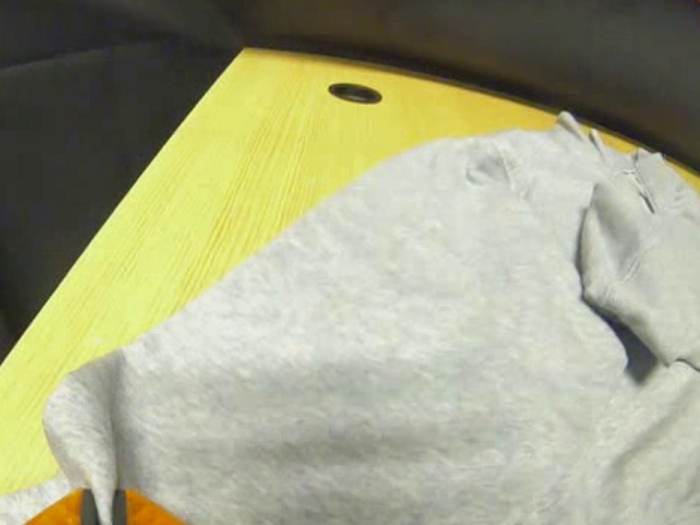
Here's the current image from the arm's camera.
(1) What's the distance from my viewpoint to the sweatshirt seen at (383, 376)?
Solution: 20.9 cm.
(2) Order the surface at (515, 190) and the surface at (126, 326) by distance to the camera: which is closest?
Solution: The surface at (126, 326).
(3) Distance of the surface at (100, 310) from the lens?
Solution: 22.2 cm.
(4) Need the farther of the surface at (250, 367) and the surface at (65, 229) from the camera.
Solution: The surface at (65, 229).
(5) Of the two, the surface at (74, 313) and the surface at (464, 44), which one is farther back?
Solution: The surface at (464, 44).
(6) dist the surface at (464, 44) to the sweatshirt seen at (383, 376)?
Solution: 52.4 cm.
